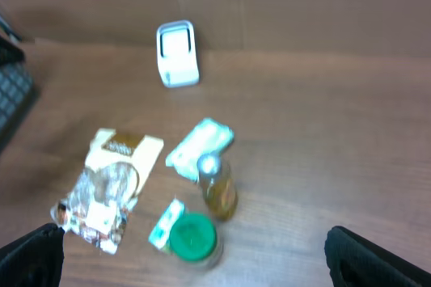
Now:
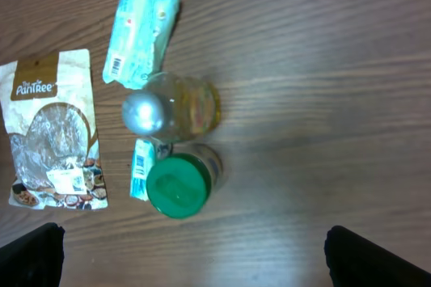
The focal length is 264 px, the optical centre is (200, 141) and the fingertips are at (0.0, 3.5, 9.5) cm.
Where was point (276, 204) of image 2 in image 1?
out of view
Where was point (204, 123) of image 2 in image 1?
[227, 203]
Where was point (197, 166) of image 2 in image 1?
[213, 227]
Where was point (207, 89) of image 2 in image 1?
[234, 188]
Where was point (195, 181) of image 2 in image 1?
[208, 234]
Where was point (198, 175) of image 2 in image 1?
[212, 231]
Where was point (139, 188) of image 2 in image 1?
[158, 235]
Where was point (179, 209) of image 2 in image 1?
[187, 251]
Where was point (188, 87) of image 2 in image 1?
[230, 171]
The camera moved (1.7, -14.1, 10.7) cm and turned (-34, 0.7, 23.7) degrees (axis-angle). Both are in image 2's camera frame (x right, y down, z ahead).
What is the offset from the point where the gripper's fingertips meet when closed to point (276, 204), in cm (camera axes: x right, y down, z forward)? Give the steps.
In image 1: out of view, so can't triangulate
Estimated depth: about 32.6 cm
Right of the camera = (x - centre x) * depth / focal length = (276 - 200) * 32.6 / 264 = 9.4 cm
Down from the camera = (y - centre y) * depth / focal length = (204 - 141) * 32.6 / 264 = 7.8 cm
Offset = (right, down, depth) - fingertips = (9.4, 7.8, 32.6) - (0.0, 3.5, 9.5) = (9.4, 4.3, 23.1) cm
Would the fingertips close on that exact spot? no
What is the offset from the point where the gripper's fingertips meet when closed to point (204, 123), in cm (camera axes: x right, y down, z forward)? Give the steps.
In image 1: (227, 203)
Lens distortion: small
With the camera's turn undone = (227, 203) rotated by (34, -0.7, -23.7) degrees = (215, 29)
Shift in y = 29 - 123 = -94 px
Pixels from centre = 29 - 141 = -112 px
Depth = (focal length * move down - pixels from centre * move ahead) / shift = (264 * (-14.1) - (-112) * 10.7) / (-94) = (-3722.4 - (-1198.4)) / (-94) = -2524 / (-94) = 26.9 cm
Right of the camera = (x - centre x) * depth / focal length = (204 - 200) * 26.9 / 264 = 0.4 cm
Down from the camera = (y - centre y) * depth / focal length = (123 - 141) * 26.9 / 264 = -1.8 cm
Offset = (right, down, depth) - fingertips = (0.4, -1.8, 26.9) - (0.0, 3.5, 9.5) = (0.4, -5.3, 17.4) cm
Would the fingertips close on that exact spot? no
